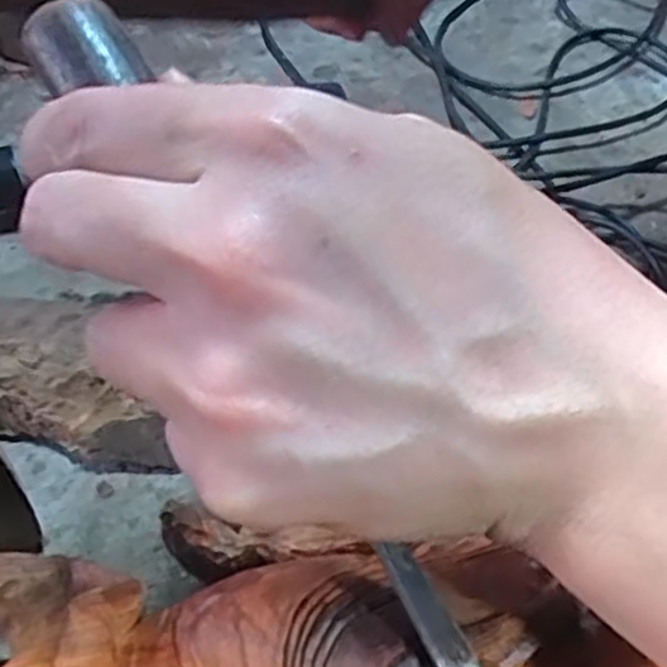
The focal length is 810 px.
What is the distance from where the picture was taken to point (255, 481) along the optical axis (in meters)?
0.134

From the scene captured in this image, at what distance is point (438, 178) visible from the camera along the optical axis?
142 mm

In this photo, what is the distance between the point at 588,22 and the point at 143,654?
785 millimetres

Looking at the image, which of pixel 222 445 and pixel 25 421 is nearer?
pixel 222 445

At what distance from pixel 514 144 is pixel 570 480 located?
1.896ft

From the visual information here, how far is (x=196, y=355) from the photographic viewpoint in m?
0.136

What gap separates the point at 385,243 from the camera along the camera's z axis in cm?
13.4

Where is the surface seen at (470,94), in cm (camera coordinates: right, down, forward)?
(12.7, -22.0, 73.2)

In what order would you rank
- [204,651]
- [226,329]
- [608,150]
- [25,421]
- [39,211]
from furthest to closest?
1. [608,150]
2. [25,421]
3. [204,651]
4. [39,211]
5. [226,329]

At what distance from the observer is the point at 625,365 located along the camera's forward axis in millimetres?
138

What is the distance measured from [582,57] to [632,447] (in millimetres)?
724

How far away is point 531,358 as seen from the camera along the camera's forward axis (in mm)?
138

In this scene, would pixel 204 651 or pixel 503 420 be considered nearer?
pixel 503 420

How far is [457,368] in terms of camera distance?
135 mm

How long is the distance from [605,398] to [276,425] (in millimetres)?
57

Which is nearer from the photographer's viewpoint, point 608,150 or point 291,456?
point 291,456

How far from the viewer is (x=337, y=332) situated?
13.1 cm

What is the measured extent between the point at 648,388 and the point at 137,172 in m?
0.100

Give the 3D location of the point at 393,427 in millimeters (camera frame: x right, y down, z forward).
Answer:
(10, 16, 134)

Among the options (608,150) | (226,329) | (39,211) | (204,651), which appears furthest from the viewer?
(608,150)

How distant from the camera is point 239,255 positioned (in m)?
0.128

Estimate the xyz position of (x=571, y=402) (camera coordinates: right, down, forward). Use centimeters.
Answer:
(4.2, 1.2, 13.8)
